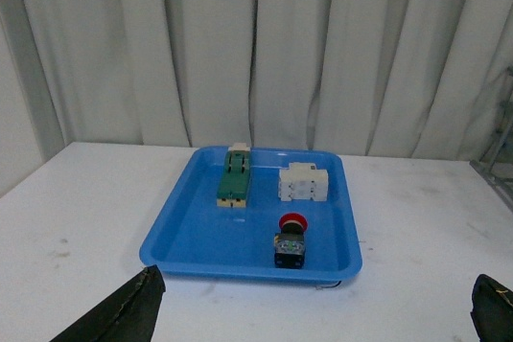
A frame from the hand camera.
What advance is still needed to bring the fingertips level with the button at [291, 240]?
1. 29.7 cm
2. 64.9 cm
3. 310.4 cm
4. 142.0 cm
1.

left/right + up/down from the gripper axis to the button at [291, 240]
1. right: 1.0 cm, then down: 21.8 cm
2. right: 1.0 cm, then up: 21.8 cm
1.

